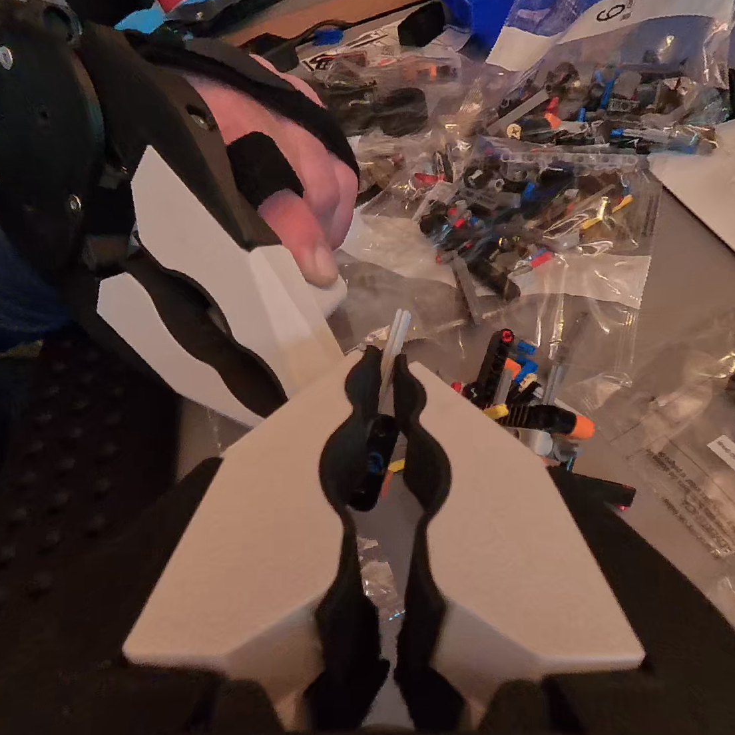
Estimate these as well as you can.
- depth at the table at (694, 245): 0.304 m
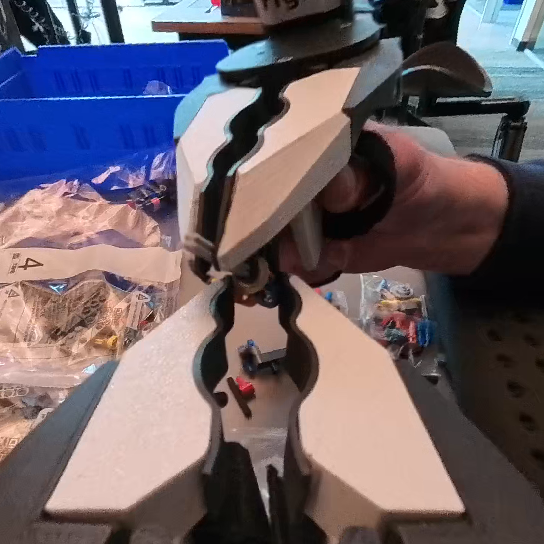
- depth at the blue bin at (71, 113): 0.397 m
